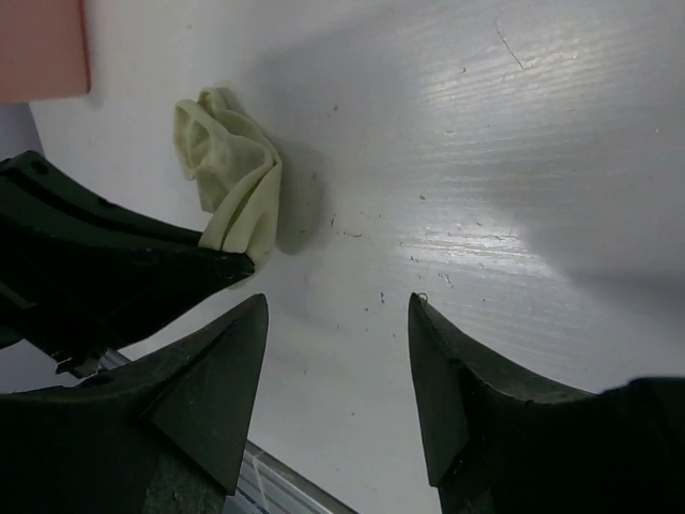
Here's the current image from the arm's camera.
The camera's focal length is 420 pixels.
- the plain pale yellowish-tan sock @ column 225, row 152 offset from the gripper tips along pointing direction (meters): 0.133
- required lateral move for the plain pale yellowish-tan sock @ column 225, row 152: left
